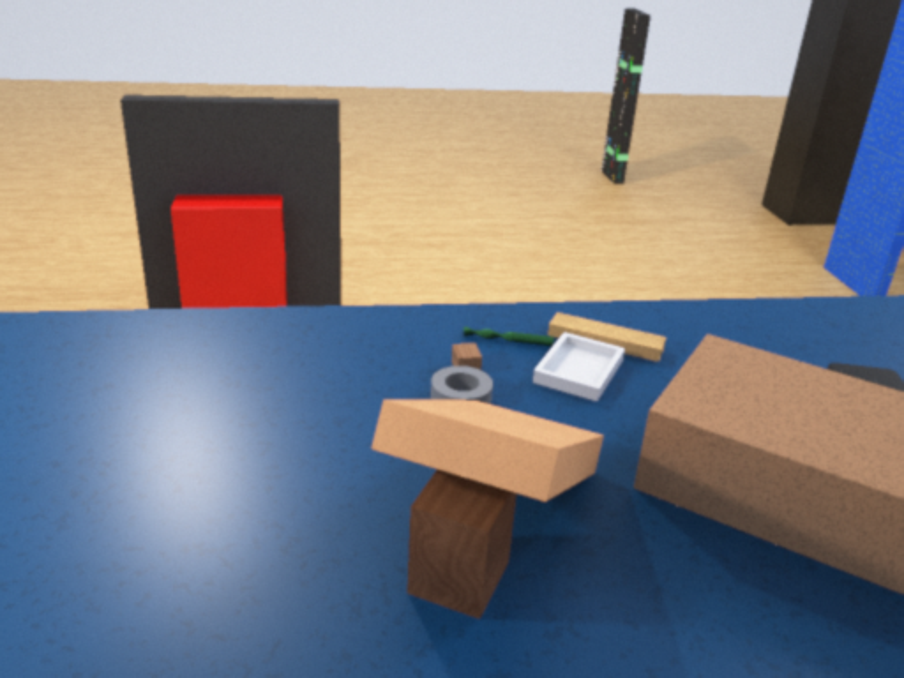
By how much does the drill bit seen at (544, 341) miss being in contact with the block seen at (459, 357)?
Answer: 0.044 m
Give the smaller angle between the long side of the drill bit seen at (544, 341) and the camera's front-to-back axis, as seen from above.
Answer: 84 deg
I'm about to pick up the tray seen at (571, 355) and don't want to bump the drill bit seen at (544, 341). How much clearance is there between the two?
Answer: 0.006 m
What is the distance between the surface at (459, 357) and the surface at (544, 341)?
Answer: 0.111 m
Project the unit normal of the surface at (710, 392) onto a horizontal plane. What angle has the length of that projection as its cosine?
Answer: 90 deg
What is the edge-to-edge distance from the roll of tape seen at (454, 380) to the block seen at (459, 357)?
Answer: 0.012 m
